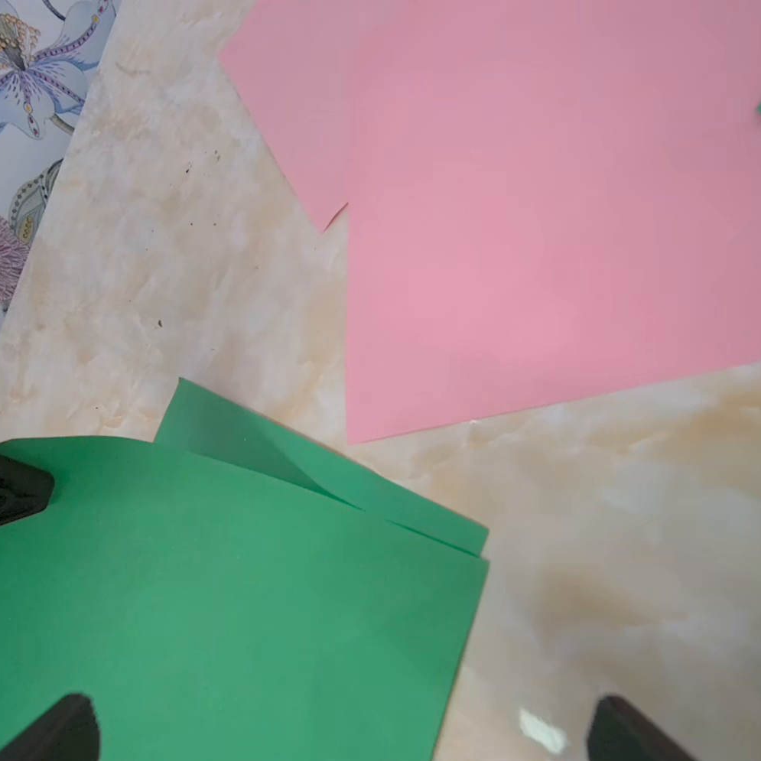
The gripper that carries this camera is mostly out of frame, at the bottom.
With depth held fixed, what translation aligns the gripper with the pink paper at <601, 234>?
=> Right 7.5cm, then up 7.1cm.
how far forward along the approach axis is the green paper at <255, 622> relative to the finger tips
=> Approximately 8.0cm.
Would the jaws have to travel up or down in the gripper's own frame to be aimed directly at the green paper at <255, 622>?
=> Down.
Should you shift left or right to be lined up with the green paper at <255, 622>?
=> Left.
